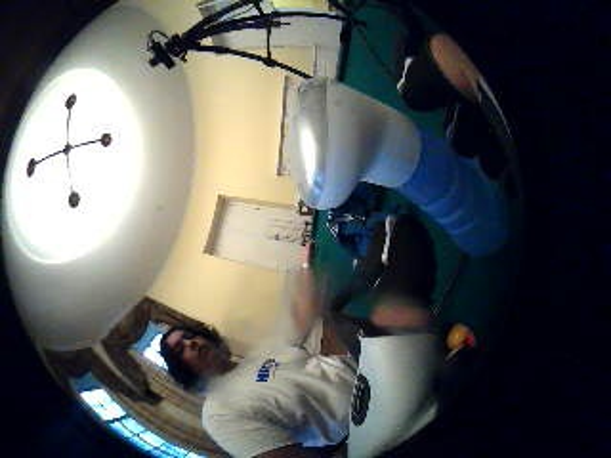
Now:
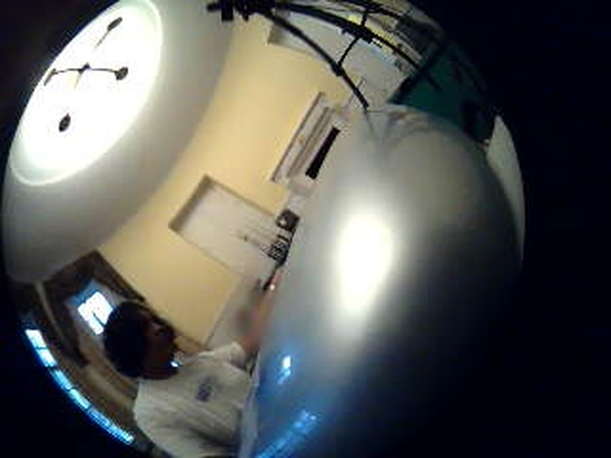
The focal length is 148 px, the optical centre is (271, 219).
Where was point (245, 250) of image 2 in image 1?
[280, 248]
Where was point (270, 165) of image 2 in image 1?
[272, 162]
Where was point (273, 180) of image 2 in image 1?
[280, 174]
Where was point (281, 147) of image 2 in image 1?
[275, 142]
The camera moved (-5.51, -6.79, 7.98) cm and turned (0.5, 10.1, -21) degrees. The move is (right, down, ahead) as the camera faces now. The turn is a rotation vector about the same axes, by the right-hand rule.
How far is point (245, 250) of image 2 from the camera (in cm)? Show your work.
Same point in image 1: (280, 248)
Lens distortion: small
With the camera's turn undone = (280, 248) rotated by (-0.5, -10.1, 21) degrees = (243, 246)
Parallax in y = 246 - 250 = -4 px, too small to triangulate
Estimated depth ~ 280.0 cm
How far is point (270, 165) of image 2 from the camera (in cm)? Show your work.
Same point in image 1: (272, 162)
Lens distortion: small
With the camera's turn undone = (272, 162) rotated by (-0.5, -10.1, 21) degrees = (267, 163)
Parallax in x = 267 - 270 = -3 px, too small to triangulate
Estimated depth ~ 283.4 cm
